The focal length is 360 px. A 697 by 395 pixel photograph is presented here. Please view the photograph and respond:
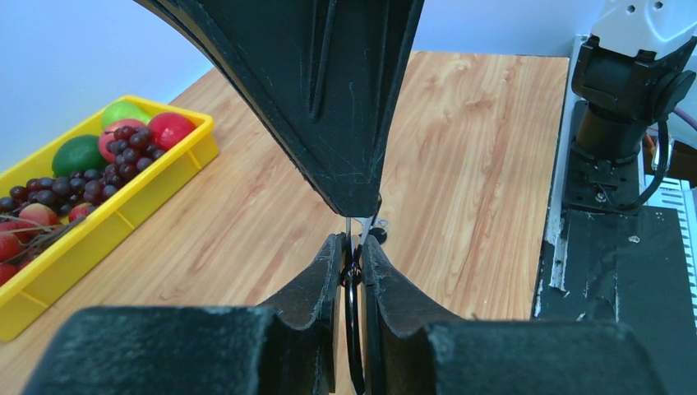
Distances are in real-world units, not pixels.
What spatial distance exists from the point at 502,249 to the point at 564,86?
1.058 feet

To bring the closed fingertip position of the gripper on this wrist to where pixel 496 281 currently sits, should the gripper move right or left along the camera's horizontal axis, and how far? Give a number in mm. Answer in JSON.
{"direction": "right", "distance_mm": 140}

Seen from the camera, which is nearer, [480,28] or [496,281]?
[496,281]

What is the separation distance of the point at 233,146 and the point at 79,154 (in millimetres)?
231

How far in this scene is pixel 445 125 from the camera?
0.521 metres

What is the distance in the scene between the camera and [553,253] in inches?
13.99

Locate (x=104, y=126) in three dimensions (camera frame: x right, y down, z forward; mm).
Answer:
(-413, -123, 580)

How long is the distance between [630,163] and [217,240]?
49.7 cm

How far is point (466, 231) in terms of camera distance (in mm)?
393

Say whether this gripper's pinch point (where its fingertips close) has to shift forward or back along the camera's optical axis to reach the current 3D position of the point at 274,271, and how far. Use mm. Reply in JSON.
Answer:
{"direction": "forward", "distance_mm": 251}

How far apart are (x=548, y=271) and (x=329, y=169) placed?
0.318 metres

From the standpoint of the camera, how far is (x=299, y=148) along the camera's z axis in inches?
3.97

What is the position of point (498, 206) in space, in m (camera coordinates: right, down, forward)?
(0.165, 0.006, 0.408)

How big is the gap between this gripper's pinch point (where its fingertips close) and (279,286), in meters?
0.263

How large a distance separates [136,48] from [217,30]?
2.420 ft

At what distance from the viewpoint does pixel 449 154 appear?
48.0 centimetres

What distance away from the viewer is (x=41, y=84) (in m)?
0.553

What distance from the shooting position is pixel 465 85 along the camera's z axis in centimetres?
57.9

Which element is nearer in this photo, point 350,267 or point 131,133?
point 350,267

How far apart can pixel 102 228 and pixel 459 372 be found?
0.520m

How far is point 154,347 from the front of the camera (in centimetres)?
3.2

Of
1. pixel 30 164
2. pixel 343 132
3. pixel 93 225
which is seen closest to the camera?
pixel 343 132

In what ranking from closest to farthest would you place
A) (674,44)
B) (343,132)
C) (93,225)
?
1. (343,132)
2. (674,44)
3. (93,225)

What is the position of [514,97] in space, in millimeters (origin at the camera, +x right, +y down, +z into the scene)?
(244, -158, 539)

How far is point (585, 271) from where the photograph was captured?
0.336 meters

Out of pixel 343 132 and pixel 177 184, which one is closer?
pixel 343 132

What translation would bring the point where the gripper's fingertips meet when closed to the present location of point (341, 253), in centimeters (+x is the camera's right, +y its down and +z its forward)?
(-0.3, 0.0, -2.8)
